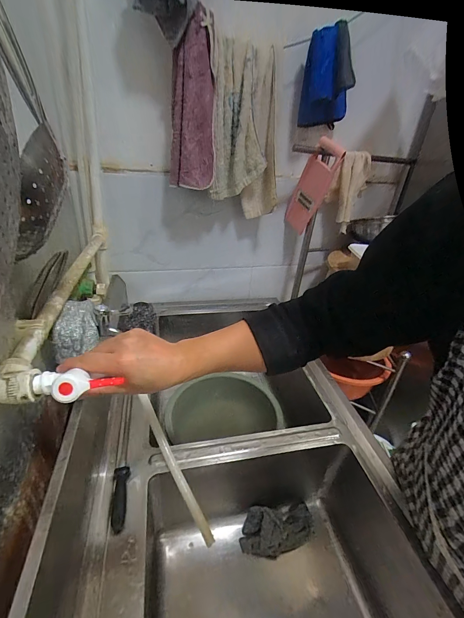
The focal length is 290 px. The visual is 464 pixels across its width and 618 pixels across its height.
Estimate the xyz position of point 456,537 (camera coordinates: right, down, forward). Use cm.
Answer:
(26.0, 26.5, 33.5)

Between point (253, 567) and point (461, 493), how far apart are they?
21.02 inches

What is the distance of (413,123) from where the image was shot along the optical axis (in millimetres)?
937

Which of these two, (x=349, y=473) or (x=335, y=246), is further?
(x=335, y=246)

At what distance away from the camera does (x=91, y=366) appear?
338mm

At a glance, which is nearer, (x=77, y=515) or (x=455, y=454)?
(x=455, y=454)

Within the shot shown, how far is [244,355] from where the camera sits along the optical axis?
0.405m

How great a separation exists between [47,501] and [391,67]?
124.6 cm

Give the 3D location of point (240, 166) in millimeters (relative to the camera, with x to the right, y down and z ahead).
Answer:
(23, -392, 793)

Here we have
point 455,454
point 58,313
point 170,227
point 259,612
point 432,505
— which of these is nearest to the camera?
point 455,454

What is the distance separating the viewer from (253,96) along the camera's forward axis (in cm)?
70.5

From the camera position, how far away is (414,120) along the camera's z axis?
3.060 feet

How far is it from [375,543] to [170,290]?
0.897 m

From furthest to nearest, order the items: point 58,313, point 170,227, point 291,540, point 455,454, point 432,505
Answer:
point 170,227, point 291,540, point 58,313, point 432,505, point 455,454

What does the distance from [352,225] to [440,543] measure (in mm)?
852

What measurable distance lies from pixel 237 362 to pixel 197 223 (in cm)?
63.1

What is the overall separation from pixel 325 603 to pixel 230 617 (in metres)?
0.192

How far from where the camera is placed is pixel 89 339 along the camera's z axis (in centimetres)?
50.4

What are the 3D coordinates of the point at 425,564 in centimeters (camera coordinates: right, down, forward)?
(30.5, 40.3, 45.6)

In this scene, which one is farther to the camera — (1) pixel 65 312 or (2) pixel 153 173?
(2) pixel 153 173

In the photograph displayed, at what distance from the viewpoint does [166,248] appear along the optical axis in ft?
3.124

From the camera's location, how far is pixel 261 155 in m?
0.779

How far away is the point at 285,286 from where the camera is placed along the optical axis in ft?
3.788
